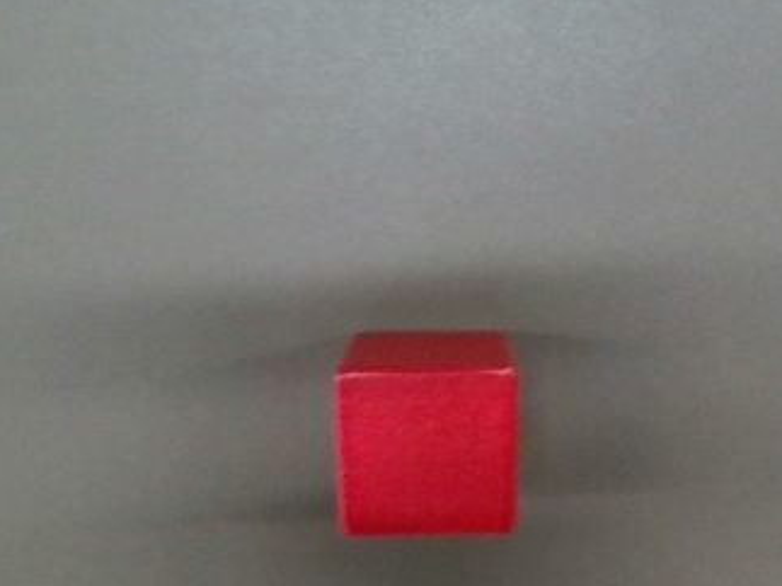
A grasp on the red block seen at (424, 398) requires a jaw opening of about 0.048 metres.
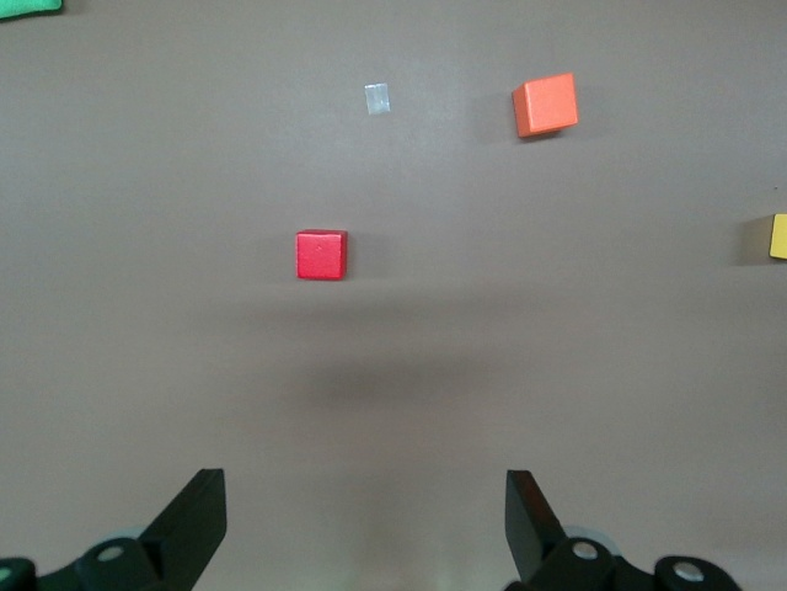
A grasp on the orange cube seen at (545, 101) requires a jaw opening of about 0.060 metres.
